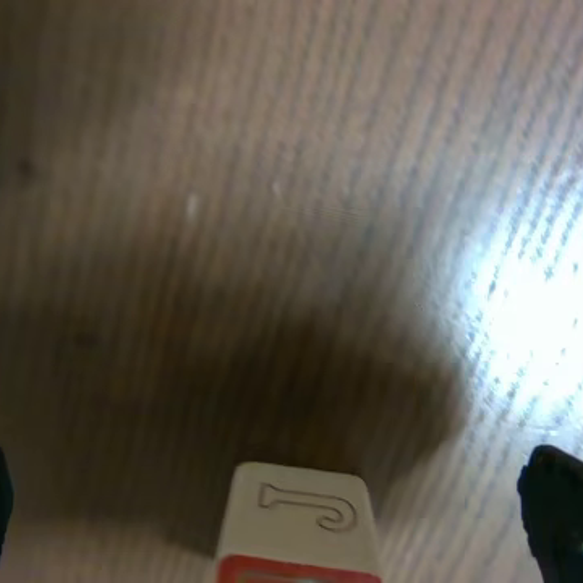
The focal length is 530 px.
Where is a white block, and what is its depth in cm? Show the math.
Position in the image: (298, 523)
Edge pixels: (224, 523), (373, 523)
Size in pixels = 373 - 224 = 149 px
Real size ≈ 2.9 cm
Depth = focal length · real size / size in pixels = 530 · 2.9 / 149 = 10.3 cm
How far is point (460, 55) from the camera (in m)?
0.096
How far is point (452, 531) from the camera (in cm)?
11.7
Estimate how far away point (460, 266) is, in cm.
10.5
